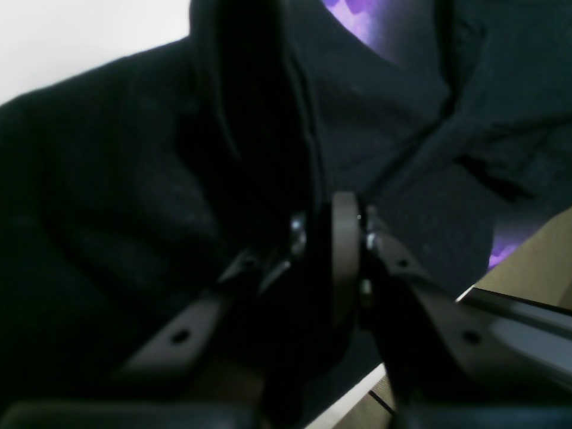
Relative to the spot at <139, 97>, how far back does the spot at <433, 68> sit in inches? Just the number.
1.4

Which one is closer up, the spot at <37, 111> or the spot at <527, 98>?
spot at <37, 111>

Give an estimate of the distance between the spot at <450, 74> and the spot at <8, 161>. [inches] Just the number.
8.4

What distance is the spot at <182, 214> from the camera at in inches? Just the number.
5.1

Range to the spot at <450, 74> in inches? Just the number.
7.0

